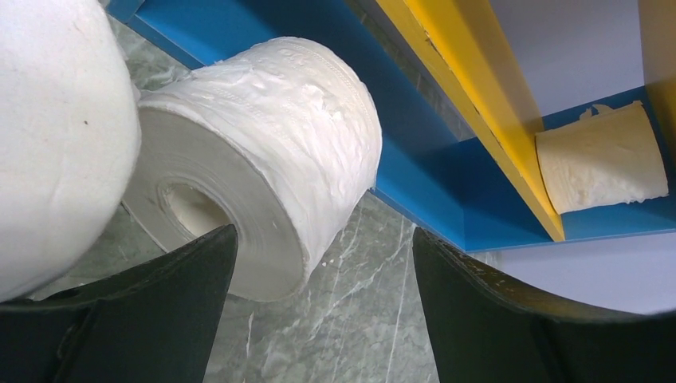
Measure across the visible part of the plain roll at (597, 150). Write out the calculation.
Physical size ≈ 11.3 cm
Edge pixels: (588, 110), (611, 205)
Size in pixels = √((611 − 588)² + (205 − 110)²) = 98 px
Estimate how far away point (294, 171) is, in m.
0.134
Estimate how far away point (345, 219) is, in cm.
17.4
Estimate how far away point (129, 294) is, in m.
0.073
